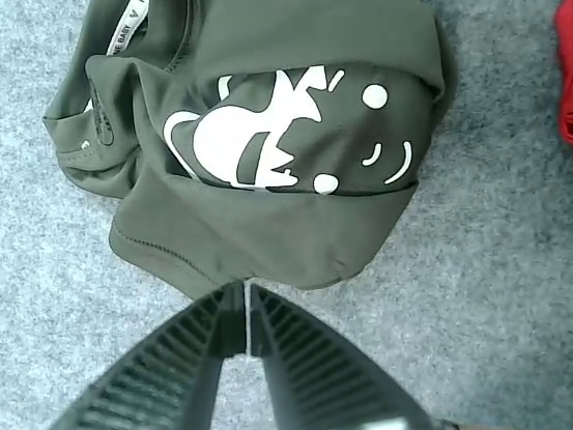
camera range to the surface at 163,315 ... 0.267 m.
camera range to the surface at 138,216 ... 0.233 m.
camera range to the surface at 522,127 ... 0.228 m.
